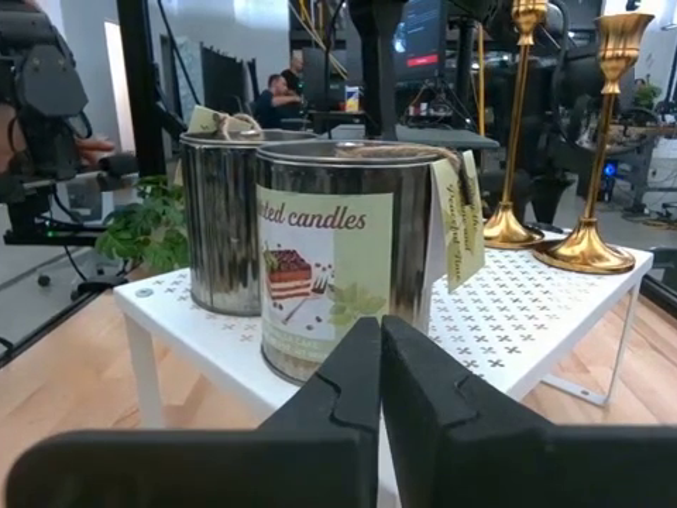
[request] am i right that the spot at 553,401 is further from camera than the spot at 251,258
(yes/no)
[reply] Yes.
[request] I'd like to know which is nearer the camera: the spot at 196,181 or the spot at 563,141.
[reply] spot at 196,181
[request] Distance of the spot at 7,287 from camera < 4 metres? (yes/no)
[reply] Yes.
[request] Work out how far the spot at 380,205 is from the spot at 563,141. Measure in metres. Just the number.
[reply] 0.448
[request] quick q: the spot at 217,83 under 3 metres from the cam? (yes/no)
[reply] No.
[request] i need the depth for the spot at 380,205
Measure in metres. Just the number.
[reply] 0.155
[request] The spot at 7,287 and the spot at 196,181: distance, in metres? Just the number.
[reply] 3.043
